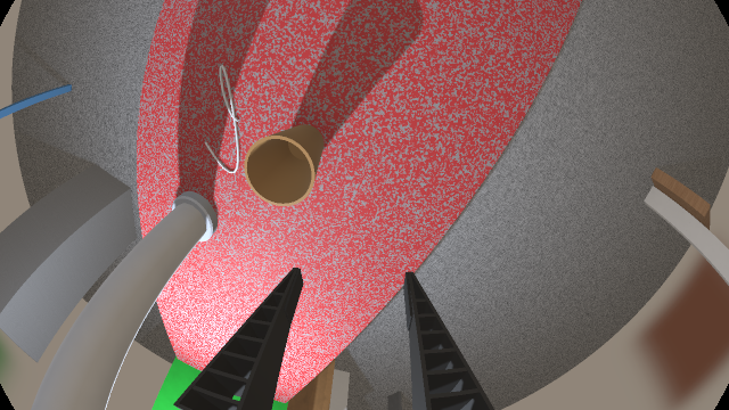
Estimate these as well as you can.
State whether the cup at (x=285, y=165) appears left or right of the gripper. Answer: The cup at (x=285, y=165)? left.
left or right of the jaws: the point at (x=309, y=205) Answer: My answer: left.
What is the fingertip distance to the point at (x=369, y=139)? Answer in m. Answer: About 0.214 m straight-line.
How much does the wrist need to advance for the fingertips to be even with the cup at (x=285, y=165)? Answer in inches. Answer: About 7.0 in, forward only.
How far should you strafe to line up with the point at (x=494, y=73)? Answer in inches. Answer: I'd say 6.1 in right.
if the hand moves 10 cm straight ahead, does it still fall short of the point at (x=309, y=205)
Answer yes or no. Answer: Yes
